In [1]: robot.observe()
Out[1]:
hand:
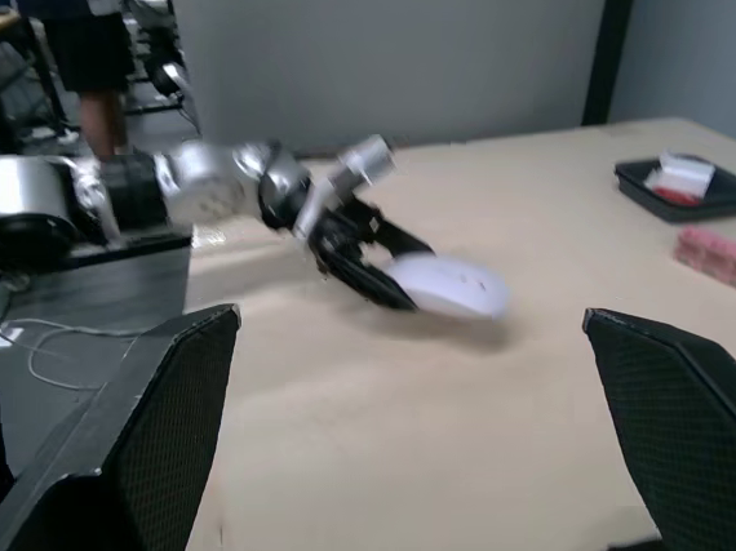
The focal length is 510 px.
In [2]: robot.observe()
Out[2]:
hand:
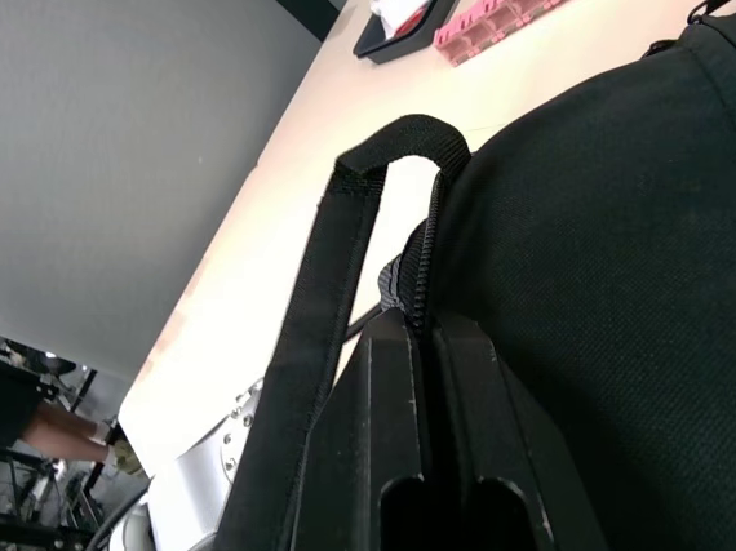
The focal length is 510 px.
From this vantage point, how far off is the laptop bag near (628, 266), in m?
0.097 m

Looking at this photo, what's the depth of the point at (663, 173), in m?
0.106 m

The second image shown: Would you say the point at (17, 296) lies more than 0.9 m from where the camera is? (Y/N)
N

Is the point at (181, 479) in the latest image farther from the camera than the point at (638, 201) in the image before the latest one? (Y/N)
N

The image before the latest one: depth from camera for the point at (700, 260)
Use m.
0.461 m

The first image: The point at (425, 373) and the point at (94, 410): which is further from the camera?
The point at (425, 373)

